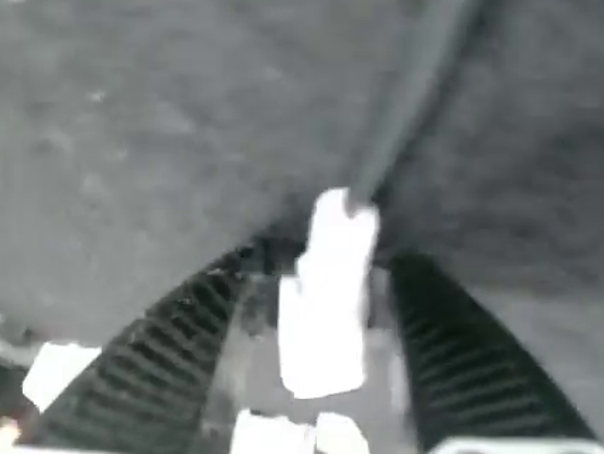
Going straight from the white two-prong plug at (328,303) to the point at (275,170) covers 2.7 cm.
The white two-prong plug at (328,303) is at a depth of 11.8 cm.
In the comparison between the point at (566,67) and the point at (205,334), the closer to the camera is the point at (566,67).
When the point at (275,170) and the point at (84,443) are compared by camera distance, the farther is the point at (275,170).
